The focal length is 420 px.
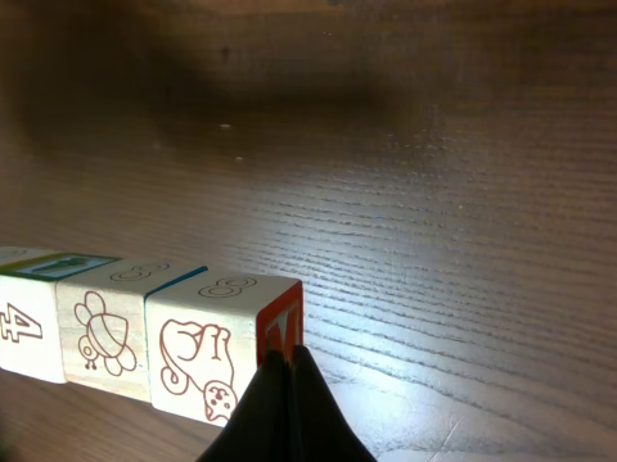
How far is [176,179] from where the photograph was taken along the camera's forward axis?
0.722ft

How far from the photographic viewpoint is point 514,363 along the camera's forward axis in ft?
0.630

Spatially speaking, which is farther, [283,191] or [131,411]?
[131,411]

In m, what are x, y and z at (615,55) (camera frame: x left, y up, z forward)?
(-0.108, 0.062, 0.154)

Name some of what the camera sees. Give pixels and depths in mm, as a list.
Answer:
- animal block [211, 347]: 95 mm

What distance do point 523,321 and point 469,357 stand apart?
29 mm

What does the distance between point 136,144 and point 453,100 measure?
0.526ft

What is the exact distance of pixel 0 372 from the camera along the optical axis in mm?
315

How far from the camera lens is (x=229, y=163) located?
209 millimetres

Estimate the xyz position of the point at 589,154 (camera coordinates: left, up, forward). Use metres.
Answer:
(-0.105, 0.029, 0.164)

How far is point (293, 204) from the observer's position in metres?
0.204

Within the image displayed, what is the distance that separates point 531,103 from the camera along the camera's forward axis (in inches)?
6.49

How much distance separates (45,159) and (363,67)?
198mm

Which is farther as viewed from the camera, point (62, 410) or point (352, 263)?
point (62, 410)

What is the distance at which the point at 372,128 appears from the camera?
184 millimetres

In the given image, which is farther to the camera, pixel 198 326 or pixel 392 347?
pixel 392 347

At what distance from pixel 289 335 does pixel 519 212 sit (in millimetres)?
117

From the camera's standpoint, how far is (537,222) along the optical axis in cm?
17.5
